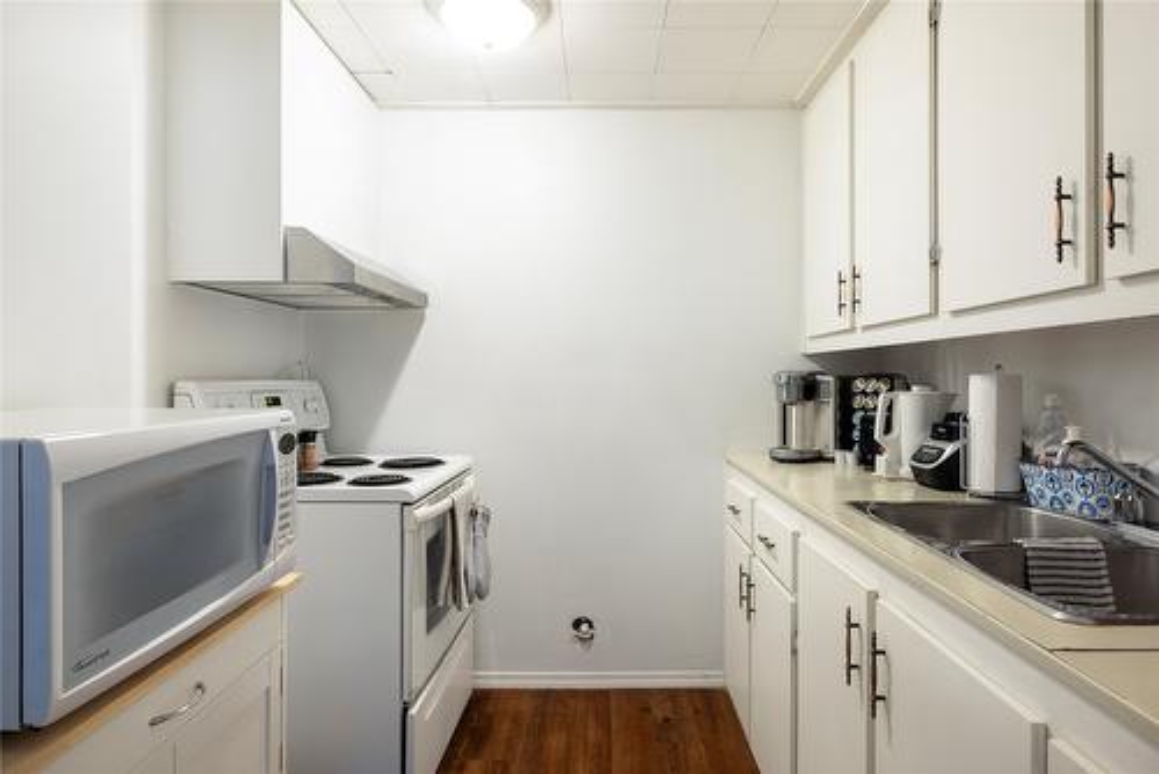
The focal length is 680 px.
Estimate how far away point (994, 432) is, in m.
1.588
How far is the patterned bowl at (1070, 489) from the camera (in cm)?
137.4
